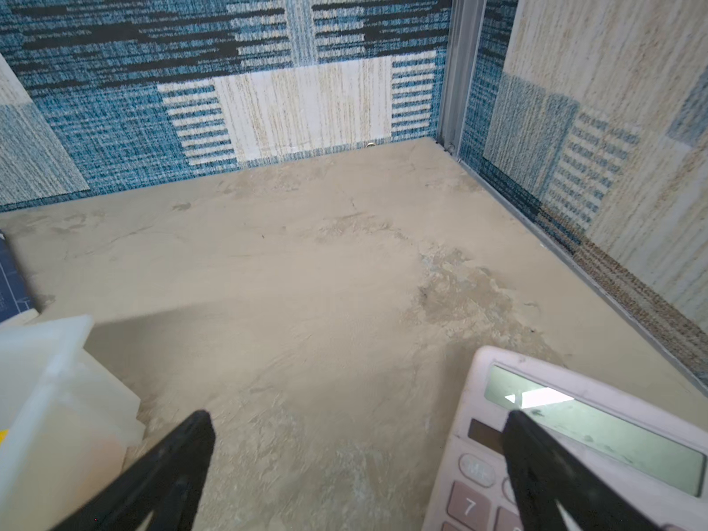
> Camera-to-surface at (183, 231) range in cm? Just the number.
34
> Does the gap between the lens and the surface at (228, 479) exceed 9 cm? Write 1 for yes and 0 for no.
1
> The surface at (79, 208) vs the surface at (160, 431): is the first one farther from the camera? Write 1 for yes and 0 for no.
1
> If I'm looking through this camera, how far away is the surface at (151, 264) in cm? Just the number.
31
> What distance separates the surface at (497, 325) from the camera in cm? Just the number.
24
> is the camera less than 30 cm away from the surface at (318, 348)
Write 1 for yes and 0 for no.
1
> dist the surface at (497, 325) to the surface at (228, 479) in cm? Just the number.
21
